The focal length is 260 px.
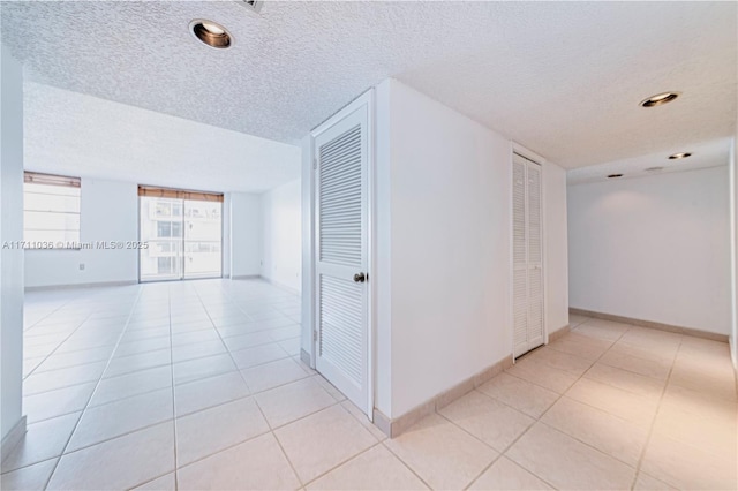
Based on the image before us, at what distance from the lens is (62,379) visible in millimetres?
2301

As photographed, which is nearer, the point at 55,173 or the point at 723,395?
the point at 723,395

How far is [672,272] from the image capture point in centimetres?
382

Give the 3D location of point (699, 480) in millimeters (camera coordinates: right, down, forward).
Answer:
(1744, 1239, 1396)

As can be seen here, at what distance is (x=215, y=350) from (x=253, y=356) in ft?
1.62

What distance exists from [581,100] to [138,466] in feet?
12.0

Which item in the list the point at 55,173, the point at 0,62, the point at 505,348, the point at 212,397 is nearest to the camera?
the point at 0,62

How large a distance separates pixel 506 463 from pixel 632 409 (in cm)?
131

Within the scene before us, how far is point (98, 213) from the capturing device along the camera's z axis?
6371 mm

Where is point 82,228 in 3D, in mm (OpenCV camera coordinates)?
(-6744, -394, 6227)

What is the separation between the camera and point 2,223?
4.79 feet

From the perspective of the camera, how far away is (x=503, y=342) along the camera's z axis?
2592 millimetres

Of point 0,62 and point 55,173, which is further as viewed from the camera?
point 55,173

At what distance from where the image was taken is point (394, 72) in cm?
164

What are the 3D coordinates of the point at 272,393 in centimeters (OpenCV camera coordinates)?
(-78, 121, 216)

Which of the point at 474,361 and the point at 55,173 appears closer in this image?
the point at 474,361

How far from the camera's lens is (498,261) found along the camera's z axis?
8.38 feet

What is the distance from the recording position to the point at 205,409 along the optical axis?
1.94 meters

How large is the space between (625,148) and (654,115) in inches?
32.9

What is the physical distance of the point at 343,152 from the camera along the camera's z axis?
2.10m

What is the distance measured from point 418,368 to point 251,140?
359 centimetres

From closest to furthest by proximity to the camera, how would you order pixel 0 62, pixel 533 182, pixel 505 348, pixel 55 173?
pixel 0 62, pixel 505 348, pixel 533 182, pixel 55 173

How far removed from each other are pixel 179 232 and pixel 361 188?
300 inches
